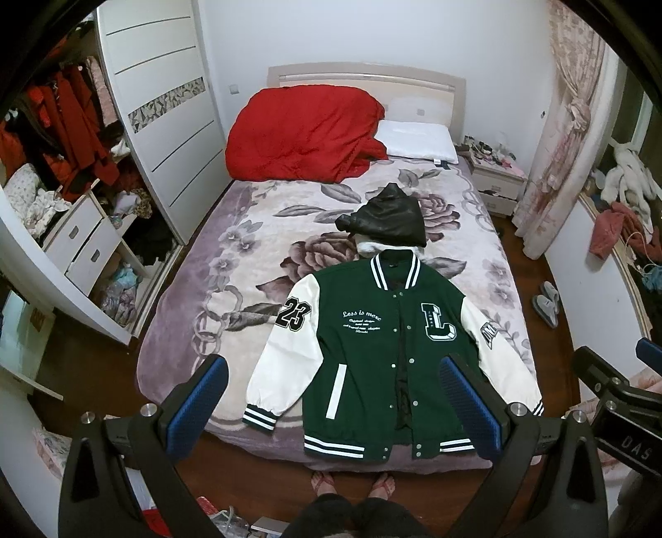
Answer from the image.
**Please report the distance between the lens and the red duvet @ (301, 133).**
119.9 centimetres

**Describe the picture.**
A bedroom seen from above the foot of a bed, with a green and white varsity jacket laid out on a floral blanket, a red duvet and white pillow near the headboard, an open wardrobe on the left, and black gripper arms in the foreground.

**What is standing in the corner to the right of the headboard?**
It is a small white nightstand with items on top.

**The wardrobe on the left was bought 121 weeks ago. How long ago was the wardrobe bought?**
The wardrobe was bought 121 weeks ago.

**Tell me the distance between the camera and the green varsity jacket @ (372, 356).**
68.6 centimetres

